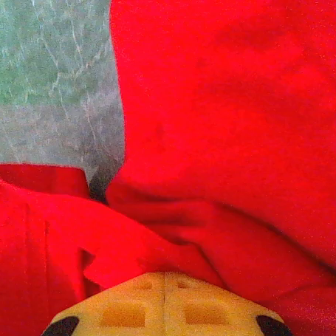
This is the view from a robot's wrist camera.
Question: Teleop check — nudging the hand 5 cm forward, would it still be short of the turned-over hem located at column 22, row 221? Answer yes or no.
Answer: No.

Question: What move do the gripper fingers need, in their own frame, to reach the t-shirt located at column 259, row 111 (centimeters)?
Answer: 2.1 cm to the right, 5.7 cm up and 0.5 cm back to reach the t-shirt located at column 259, row 111.

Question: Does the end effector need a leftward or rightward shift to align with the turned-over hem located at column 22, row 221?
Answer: That's left.

